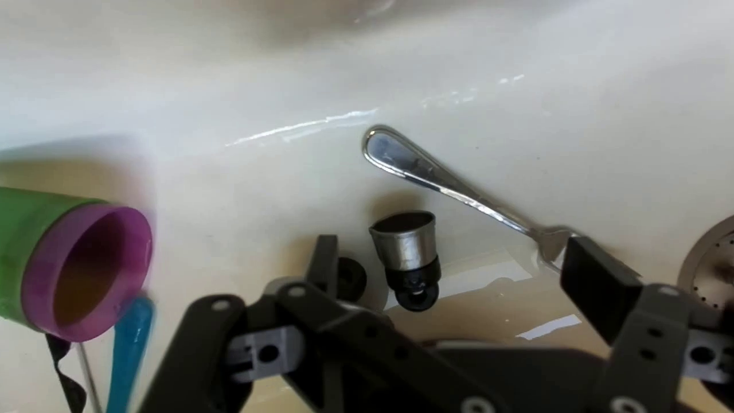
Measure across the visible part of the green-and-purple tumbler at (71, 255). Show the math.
True size ≈ 7.5 cm
Endpoints: (61, 338), (79, 197)
Size in pixels = √((79 − 61)² + (338 − 197)²) = 142 px
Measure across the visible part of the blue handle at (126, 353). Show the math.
True size ≈ 2.1 cm
Endpoints: (112, 349), (142, 358)
Size in pixels = √((142 − 112)² + (358 − 349)²) = 31 px
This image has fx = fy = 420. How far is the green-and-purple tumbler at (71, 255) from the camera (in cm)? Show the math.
Depth = focal length × true size ÷ size in pixels = 420 × 7.5 ÷ 142 = 22.2 cm
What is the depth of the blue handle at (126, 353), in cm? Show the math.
Depth = focal length × true size ÷ size in pixels = 420 × 2.1 ÷ 31 = 28.5 cm
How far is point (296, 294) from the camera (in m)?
0.11
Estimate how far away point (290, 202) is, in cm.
27.8
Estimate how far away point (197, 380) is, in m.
0.08
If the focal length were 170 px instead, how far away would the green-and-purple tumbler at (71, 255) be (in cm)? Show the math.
Depth = focal length × true size ÷ size in pixels = 170 × 7.5 ÷ 142 = 9.0 cm
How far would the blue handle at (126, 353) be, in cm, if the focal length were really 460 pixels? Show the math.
Depth = focal length × true size ÷ size in pixels = 460 × 2.1 ÷ 31 = 31.2 cm
